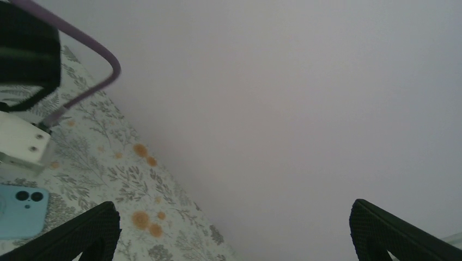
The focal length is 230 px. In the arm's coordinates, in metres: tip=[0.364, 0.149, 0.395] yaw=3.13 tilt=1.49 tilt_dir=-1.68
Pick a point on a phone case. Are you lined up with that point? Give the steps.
Phone case: pixel (23, 204)
Spot straight below the gripper: below the image
Error right in the image ≈ -0.075 m
Error up in the image ≈ 0.165 m
Image right, in the arm's axes = (cos(yaw), sin(yaw)) = (cos(3.13), sin(3.13)) = (-1.000, 0.012)
Image up, in the arm's axes = (-sin(yaw), cos(yaw)) = (-0.012, -1.000)
Move = error right × image right + error up × image up = -0.075 × (-1.000, 0.012) + 0.165 × (-0.012, -1.000) = (0.073, -0.166) m
Goal = tip + move = (0.364, 0.149) + (0.073, -0.166) = (0.437, -0.017) m
Distance to move = √(0.073² + (-0.166)²) = 0.181 m
Lined up (within 0.02 m)? 0.181 ≥ 0.02, so no
